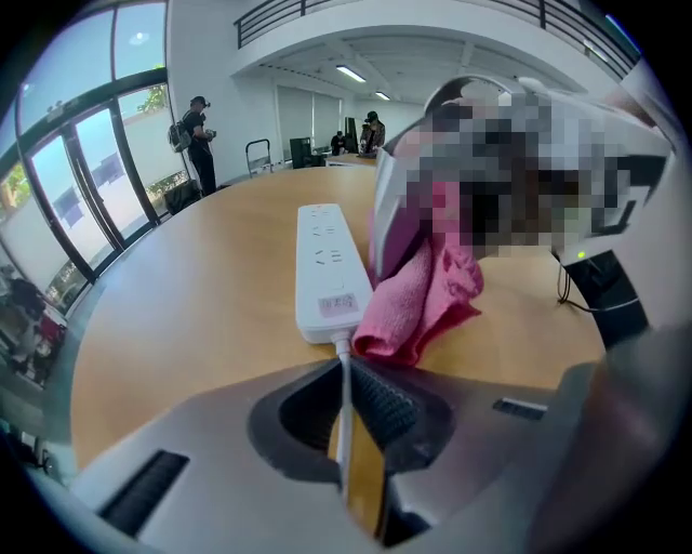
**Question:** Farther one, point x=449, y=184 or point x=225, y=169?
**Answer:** point x=225, y=169

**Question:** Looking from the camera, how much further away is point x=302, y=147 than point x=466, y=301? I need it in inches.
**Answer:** 135.3 inches

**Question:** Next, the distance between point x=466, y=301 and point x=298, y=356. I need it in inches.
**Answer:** 4.8 inches

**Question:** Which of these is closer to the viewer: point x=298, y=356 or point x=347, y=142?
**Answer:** point x=298, y=356

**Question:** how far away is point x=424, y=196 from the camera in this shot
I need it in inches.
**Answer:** 2.9 inches

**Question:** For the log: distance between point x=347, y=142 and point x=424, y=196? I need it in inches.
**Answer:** 202.4 inches

